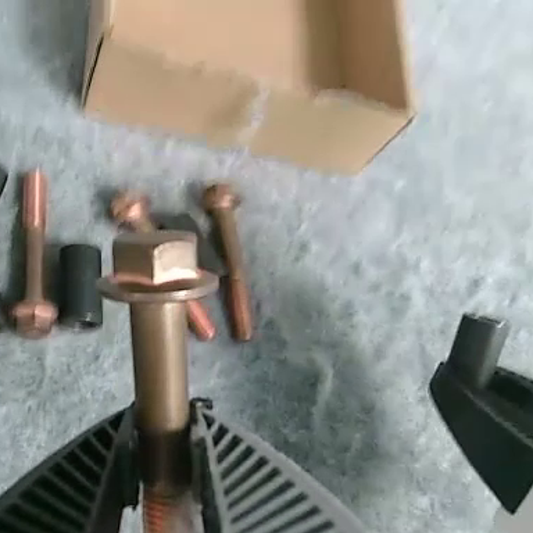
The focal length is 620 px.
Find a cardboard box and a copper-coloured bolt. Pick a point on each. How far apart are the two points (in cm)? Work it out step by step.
Cardboard box: pixel (220, 79), depth: about 25.9 cm
Copper-coloured bolt: pixel (131, 207), depth: about 26.5 cm
Offset across the image: about 6.4 cm
Depth offset = 26.5 - 25.9 = 0.6 cm
Straight-line distance = sqrt(offset across the image^2 + depth offset^2) = sqrt(6.4^2 + 0.6^2) = 6.4 cm
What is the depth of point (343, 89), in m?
0.346
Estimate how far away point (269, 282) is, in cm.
29.1
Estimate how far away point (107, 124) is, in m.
0.290
